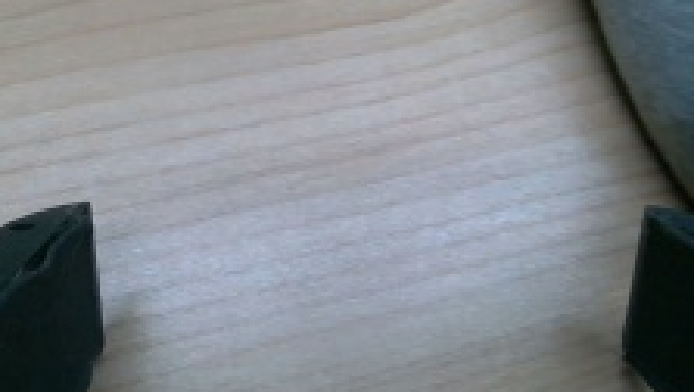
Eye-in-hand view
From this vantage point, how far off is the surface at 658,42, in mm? Depth: 116 mm.
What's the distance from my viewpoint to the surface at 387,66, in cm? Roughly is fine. It's about 13 cm away.
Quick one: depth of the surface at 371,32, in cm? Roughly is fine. About 13 cm.
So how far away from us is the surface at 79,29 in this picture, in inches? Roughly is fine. Somewhere near 5 in.
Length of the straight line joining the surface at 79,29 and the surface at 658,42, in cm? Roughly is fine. Roughly 11 cm.
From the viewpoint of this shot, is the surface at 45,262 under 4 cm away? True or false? false
